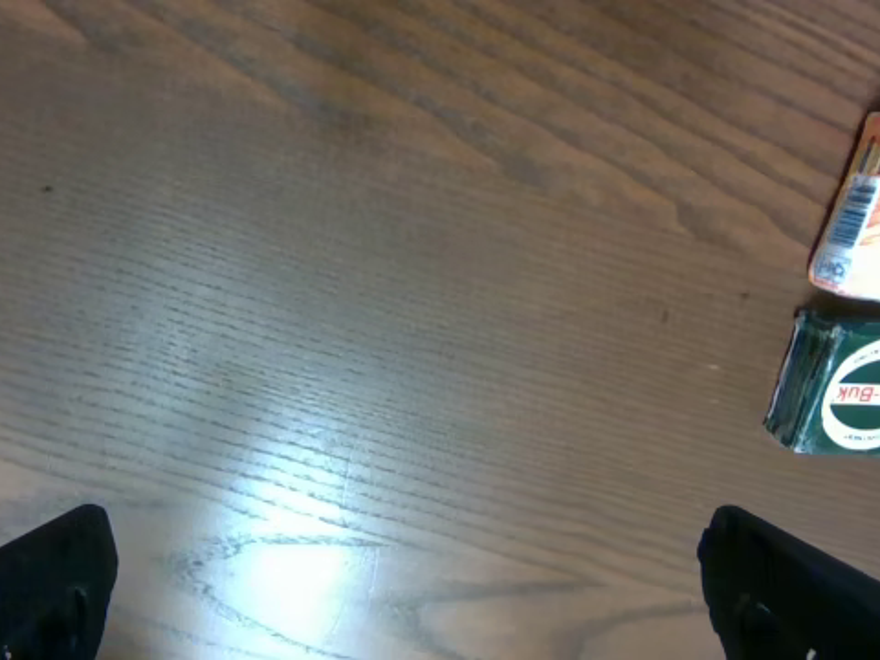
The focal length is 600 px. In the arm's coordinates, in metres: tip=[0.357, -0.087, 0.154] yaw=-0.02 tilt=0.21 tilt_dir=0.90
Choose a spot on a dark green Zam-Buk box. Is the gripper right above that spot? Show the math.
Dark green Zam-Buk box: pixel (864, 369)
Spot straight below the gripper: (350, 300)
Gap right in the picture ≈ 0.222 m
Gap up in the picture ≈ -0.027 m
Picture right, in the arm's axes = (cos(yaw), sin(yaw)) = (cos(-0.02), sin(-0.02)) = (1.000, -0.020)
Picture up, in the arm's axes = (-sin(yaw), cos(yaw)) = (0.020, 1.000)
Move = gap right × picture right + gap up × picture up = 0.222 × (1.000, -0.020) + (-0.027) × (0.020, 1.000) = (0.221, -0.031) m
Target = tip + move = (0.357, -0.087) + (0.221, -0.031) = (0.578, -0.118) m
Length of the move = √(0.221² + (-0.031)²) = 0.223 m
Lined up (within 0.02 m)? 0.223 ≥ 0.02, so no
